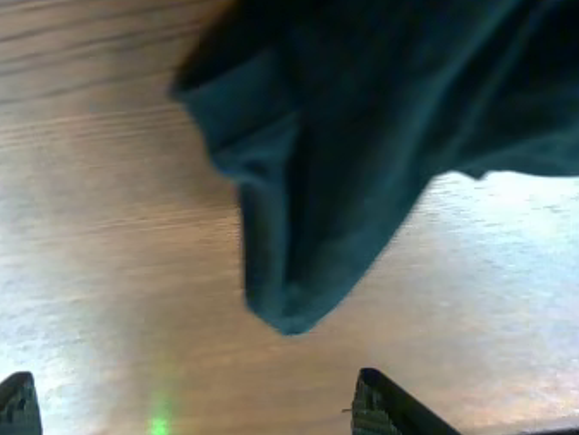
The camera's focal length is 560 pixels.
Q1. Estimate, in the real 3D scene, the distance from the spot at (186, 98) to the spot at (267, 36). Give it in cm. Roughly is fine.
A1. ~3 centimeters.

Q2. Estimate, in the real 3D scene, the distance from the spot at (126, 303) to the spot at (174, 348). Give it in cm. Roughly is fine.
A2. ~4 centimeters.

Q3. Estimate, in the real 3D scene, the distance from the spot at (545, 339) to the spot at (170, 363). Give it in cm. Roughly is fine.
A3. ~20 centimeters.

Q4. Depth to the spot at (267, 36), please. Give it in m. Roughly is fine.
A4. ~0.17 meters.

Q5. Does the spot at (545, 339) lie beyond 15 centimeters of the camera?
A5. Yes.

